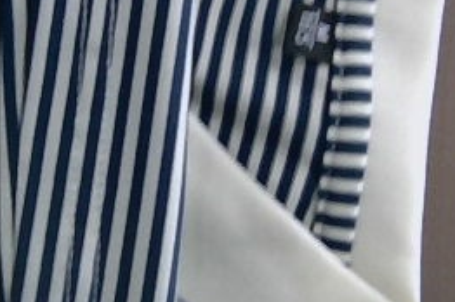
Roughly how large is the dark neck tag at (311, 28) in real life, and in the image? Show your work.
Actual span ≈ 1.4 cm
Opposite edges: (306, 58), (316, 6)
Span in the image = sqrt((316 - 306)^2 + (58 - 6)^2) = 53 px
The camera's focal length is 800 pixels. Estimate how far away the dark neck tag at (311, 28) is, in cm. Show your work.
Distance = focal length * actual span / span in the image = 800 * 1.4 / 53 = 21.1 cm
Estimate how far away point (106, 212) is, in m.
0.195
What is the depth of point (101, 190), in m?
0.194
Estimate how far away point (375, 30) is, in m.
0.212
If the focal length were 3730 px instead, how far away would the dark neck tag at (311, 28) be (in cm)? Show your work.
Distance = focal length * actual span / span in the image = 3730 * 1.4 / 53 = 98.5 cm
